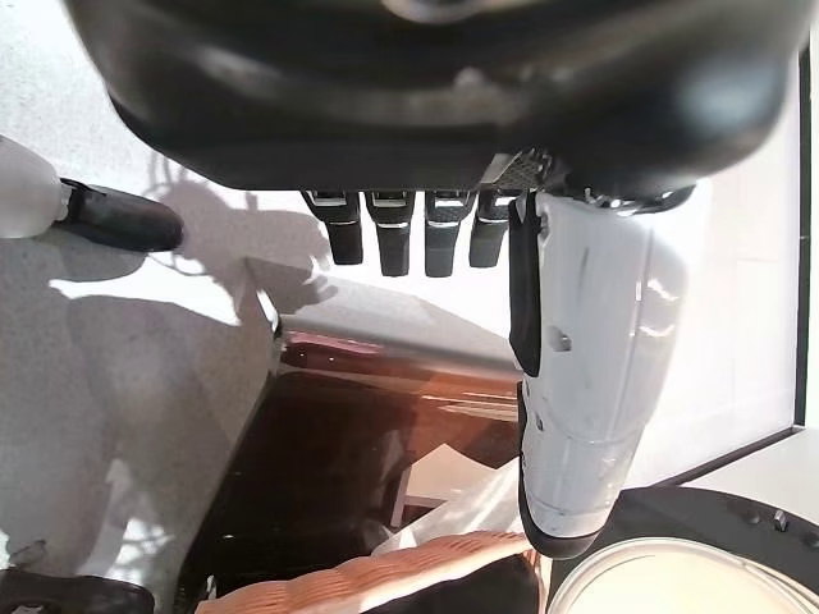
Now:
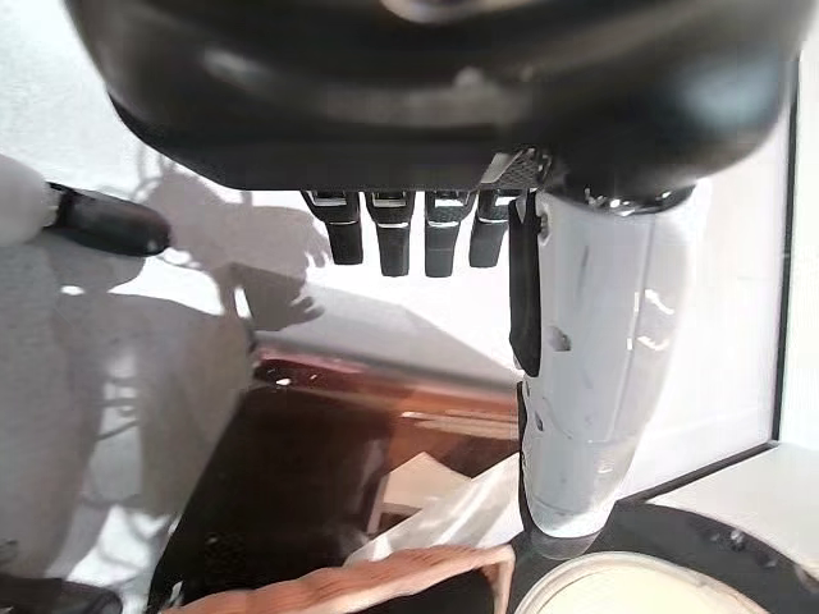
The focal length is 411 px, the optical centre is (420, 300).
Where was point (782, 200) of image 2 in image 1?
[799, 177]
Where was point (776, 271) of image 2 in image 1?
[795, 251]
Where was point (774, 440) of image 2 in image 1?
[799, 425]
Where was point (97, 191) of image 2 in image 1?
[109, 187]
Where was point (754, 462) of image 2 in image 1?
[781, 446]
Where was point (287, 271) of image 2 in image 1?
[301, 264]
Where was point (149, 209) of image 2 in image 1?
[161, 204]
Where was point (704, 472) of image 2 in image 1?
[733, 457]
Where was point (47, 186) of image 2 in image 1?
[58, 180]
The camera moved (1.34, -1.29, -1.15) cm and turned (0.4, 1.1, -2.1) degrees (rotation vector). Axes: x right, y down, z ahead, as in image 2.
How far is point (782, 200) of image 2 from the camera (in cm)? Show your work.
Same point in image 1: (799, 177)
Lens distortion: small
Without the rotation = (799, 177) rotated by (-0.4, -1.1, 2.1) degrees = (788, 196)
Shift in x = 788 - 782 = 6 px, too small to triangulate
Depth by eye: about 142.7 cm
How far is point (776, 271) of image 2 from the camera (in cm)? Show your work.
Same point in image 1: (795, 251)
Lens distortion: small
Without the rotation = (795, 251) rotated by (-0.4, -1.1, 2.1) degrees = (782, 268)
Shift in x = 782 - 776 = 6 px, too small to triangulate
Depth by eye: about 142.2 cm
